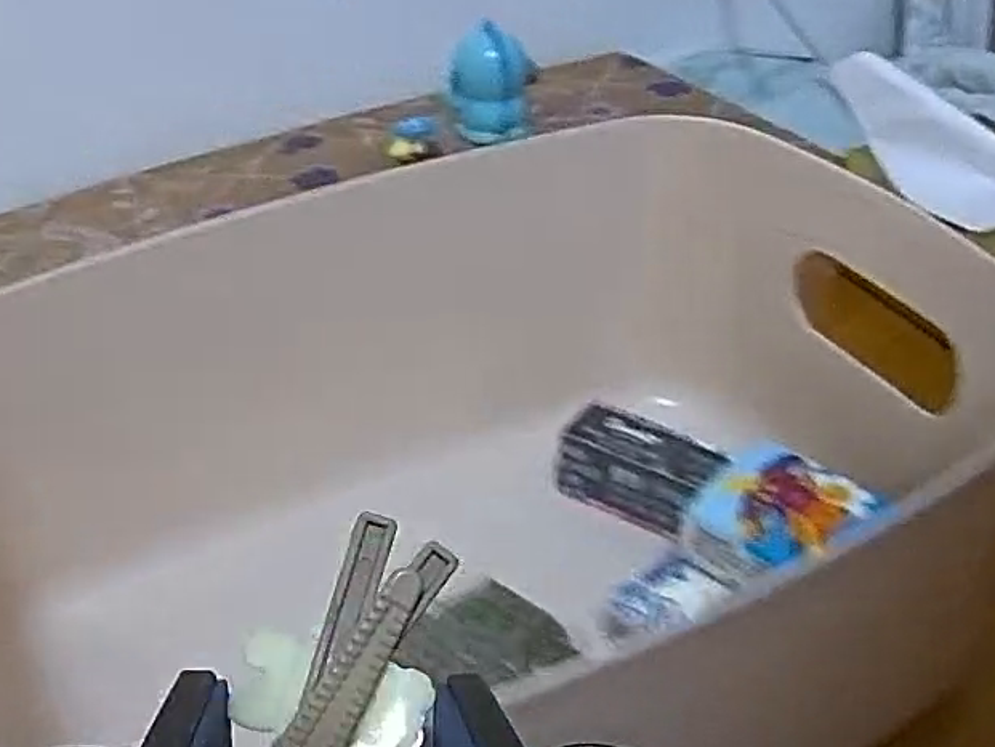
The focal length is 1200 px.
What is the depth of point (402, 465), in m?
0.430
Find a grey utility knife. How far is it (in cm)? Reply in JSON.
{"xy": [319, 698], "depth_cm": 15.5}
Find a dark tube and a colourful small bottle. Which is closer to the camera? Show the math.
Dark tube: pixel (635, 459), depth ≈ 39.7 cm
Colourful small bottle: pixel (779, 497), depth ≈ 33.5 cm
Depths: 33.5 < 39.7
Answer: colourful small bottle
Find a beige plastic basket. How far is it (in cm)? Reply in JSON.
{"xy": [175, 327], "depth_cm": 37.2}
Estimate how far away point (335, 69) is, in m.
0.730
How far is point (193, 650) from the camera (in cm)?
38.1
